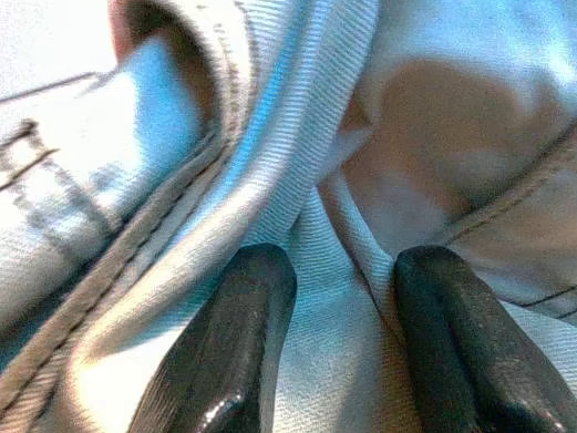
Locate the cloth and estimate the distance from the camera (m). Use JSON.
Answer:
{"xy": [278, 123], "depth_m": 0.074}

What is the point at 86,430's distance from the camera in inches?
2.68

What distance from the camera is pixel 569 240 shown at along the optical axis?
8.5 cm

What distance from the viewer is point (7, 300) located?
2.50 inches

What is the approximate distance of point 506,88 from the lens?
7.5 centimetres

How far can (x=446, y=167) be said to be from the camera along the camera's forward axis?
89 mm

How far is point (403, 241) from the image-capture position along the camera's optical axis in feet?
0.336

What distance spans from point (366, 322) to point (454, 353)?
0.034 metres

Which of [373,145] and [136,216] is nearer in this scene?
[136,216]

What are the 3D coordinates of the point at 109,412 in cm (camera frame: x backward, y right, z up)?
(-6.8, -2.7, -3.0)

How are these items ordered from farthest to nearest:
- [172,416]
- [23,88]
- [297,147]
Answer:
1. [23,88]
2. [297,147]
3. [172,416]

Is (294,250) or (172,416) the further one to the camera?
(294,250)

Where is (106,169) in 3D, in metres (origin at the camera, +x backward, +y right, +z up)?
(-0.068, -0.027, 0.007)

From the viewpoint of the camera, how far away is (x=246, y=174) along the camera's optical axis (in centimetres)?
7.5

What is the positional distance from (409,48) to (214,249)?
0.155 ft

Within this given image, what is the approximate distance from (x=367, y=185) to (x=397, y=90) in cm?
2.3

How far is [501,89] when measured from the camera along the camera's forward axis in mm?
75

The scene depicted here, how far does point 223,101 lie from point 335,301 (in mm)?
53
